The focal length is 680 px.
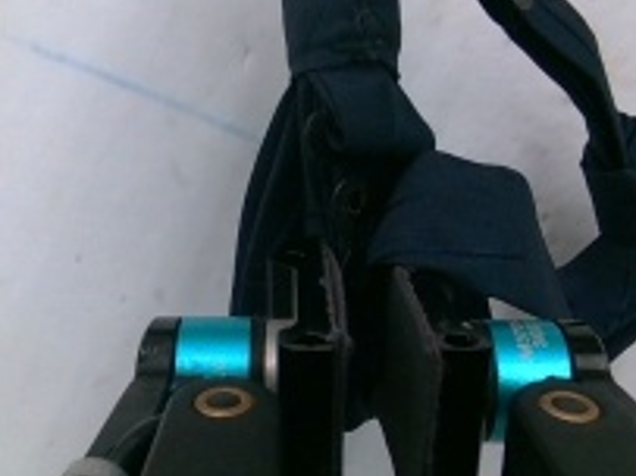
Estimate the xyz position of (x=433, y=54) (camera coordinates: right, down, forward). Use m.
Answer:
(0.028, -0.045, 0.169)

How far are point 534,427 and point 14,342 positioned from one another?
0.463 ft

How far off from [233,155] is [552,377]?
109 mm

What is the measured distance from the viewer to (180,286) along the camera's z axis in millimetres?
166

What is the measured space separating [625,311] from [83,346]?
0.122 metres

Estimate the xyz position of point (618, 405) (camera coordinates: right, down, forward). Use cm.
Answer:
(3.2, 1.8, 7.2)

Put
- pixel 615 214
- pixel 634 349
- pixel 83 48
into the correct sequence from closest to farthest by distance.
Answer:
pixel 615 214 → pixel 634 349 → pixel 83 48

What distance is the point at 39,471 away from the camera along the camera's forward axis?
163 millimetres

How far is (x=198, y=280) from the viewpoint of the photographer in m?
0.166

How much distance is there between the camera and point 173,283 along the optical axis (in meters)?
0.167

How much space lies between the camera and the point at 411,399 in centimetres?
8.3

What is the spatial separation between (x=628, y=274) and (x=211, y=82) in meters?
0.107

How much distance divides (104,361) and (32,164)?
0.181 feet

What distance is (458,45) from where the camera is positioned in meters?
0.169

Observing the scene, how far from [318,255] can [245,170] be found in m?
0.080

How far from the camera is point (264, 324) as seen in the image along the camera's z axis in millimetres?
87

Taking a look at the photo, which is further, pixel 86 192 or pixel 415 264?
pixel 86 192

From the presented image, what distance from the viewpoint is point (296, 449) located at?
0.265ft

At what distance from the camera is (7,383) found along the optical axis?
167 mm

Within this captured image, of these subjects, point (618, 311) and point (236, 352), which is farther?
point (618, 311)

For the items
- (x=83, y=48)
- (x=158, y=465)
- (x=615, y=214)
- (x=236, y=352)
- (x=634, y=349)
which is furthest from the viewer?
(x=83, y=48)

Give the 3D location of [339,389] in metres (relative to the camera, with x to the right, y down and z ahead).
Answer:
(0.003, 0.018, 0.081)

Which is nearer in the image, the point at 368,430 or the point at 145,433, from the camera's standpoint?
the point at 145,433
